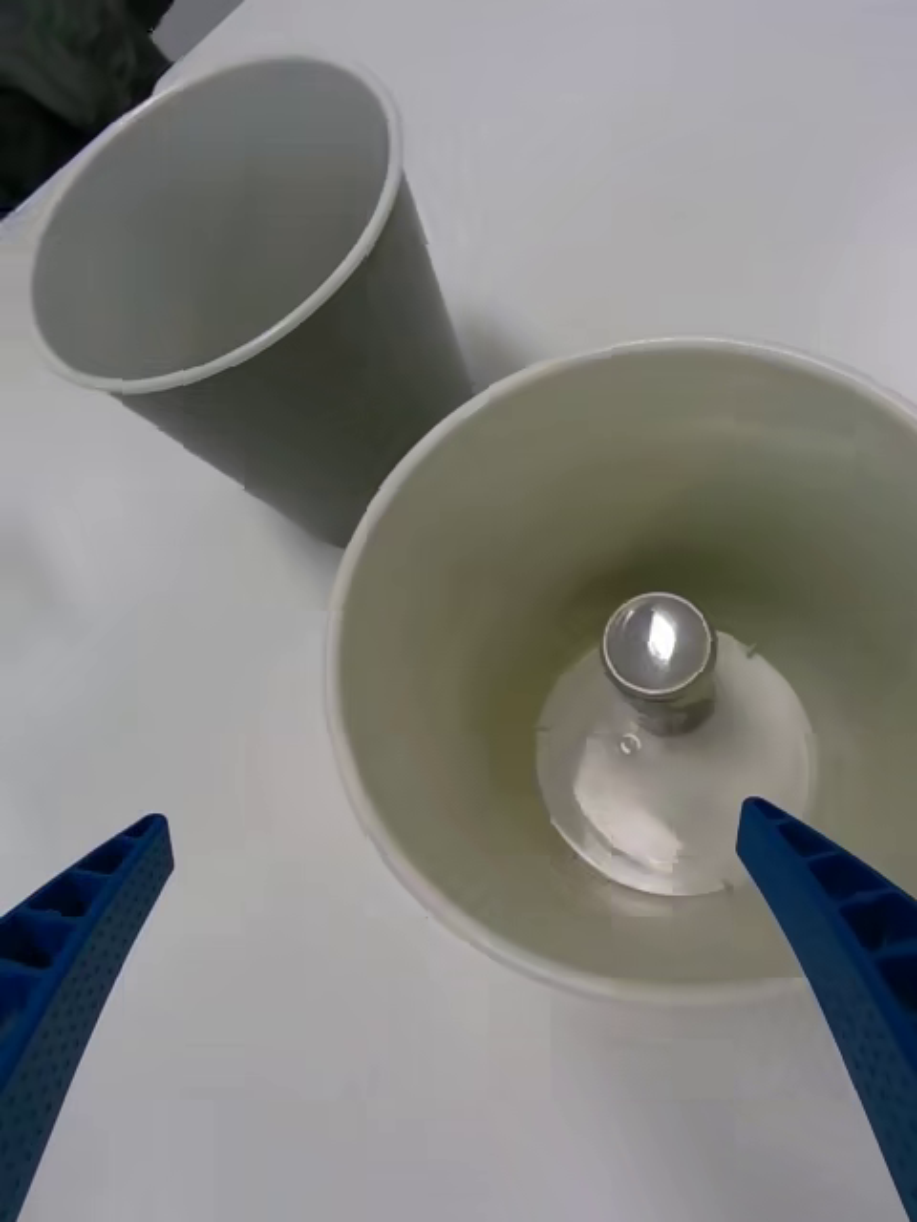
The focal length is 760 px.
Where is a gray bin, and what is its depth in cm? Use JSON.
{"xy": [232, 247], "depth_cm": 45.3}
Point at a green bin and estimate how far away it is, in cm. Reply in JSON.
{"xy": [409, 766], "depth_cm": 27.7}
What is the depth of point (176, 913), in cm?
47.9
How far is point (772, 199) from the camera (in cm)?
52.6
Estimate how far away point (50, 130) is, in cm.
84.3
